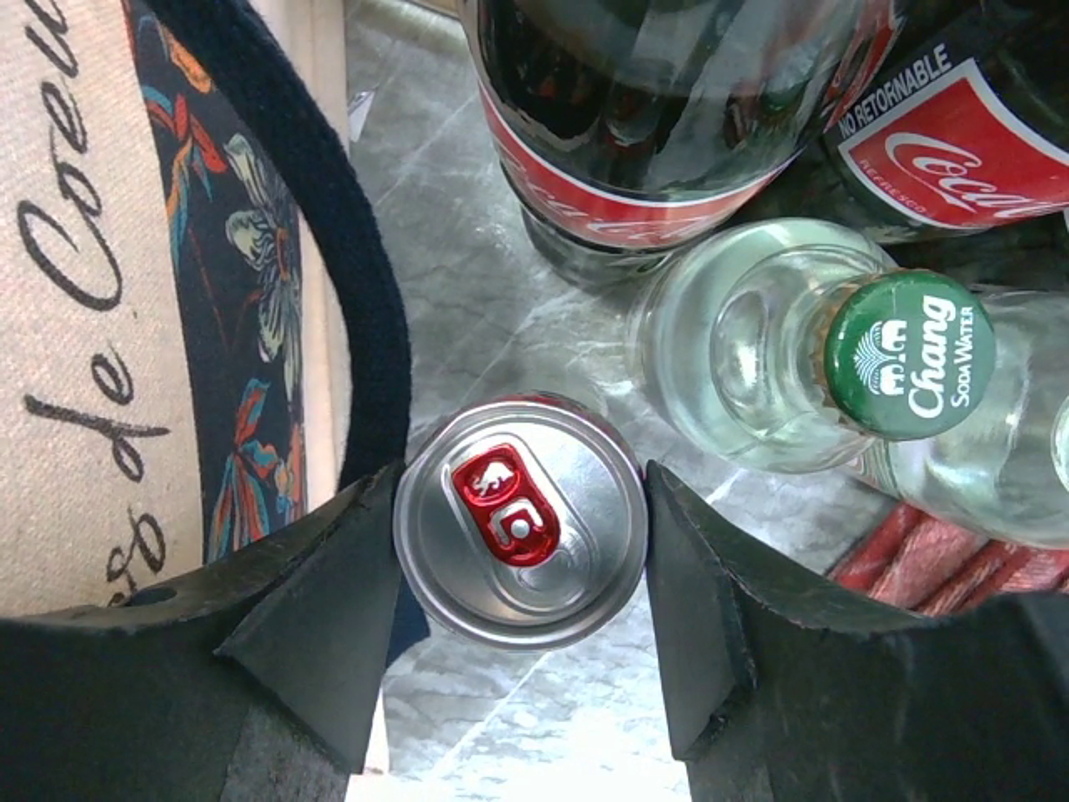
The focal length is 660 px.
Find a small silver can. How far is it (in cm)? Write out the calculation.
Location: (521, 518)
Edge pixels: (520, 395), (520, 649)
Apparent size = 649 - 395 = 254 px
Real size: about 5.1 cm
Distance = focal length * real size / apparent size = 660 * 5.1 / 254 = 13.3 cm
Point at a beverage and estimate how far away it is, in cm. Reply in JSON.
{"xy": [785, 346], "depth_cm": 12.1}
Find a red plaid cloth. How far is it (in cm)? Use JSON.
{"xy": [926, 567], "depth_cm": 25.0}
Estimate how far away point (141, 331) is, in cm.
10.3
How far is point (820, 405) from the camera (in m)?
0.112
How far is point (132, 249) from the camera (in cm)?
10.4
